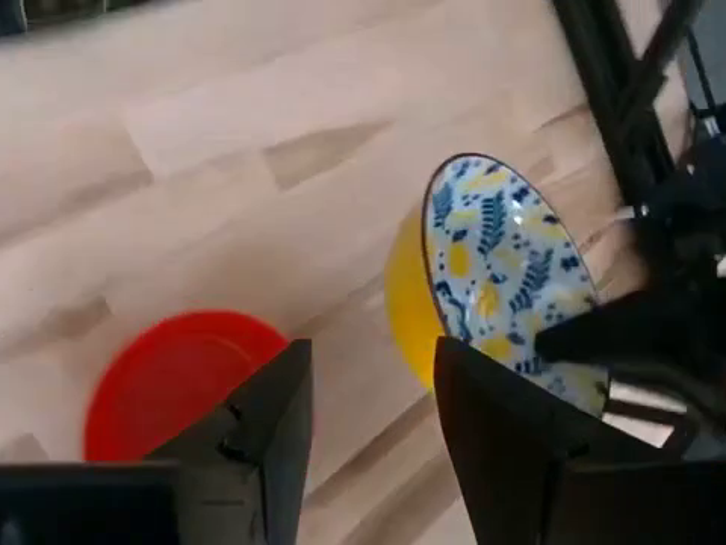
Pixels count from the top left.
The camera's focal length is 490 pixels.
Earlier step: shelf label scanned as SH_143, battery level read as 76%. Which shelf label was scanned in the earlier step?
The scanned shelf label was SH_143.
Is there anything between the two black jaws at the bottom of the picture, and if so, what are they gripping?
Nothing between the jaws
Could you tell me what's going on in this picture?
Above a light wood-look surface, black gripper jaws are open in the foreground near a round red dish, while another black gripper at the right is at a tilted yellow bowl with a blue and yellow leafy pattern inside.
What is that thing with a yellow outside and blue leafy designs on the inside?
A bowl
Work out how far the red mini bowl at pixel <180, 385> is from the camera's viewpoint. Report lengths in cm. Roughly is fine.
28 cm
